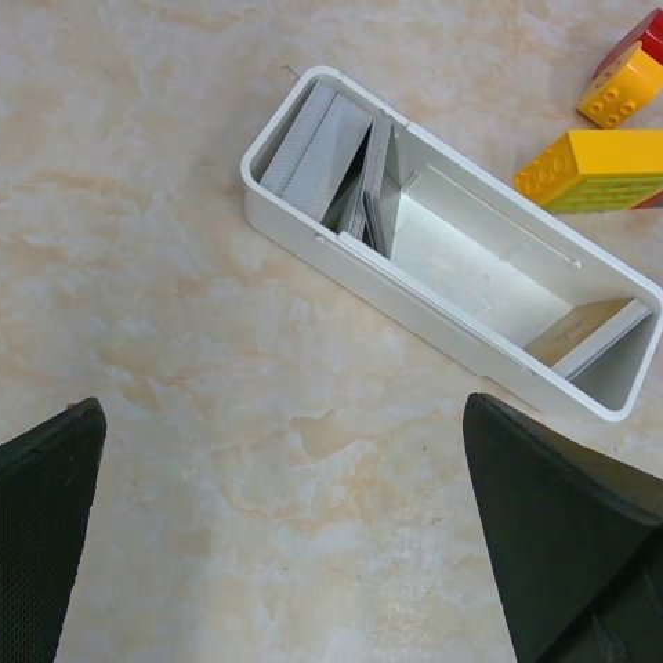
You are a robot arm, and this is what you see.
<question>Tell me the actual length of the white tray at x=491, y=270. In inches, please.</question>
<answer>Best guess, 10.6 inches.</answer>
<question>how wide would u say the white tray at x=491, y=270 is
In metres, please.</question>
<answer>About 0.106 metres.</answer>
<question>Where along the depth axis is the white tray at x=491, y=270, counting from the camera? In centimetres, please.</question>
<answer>Around 41.8 centimetres.</answer>
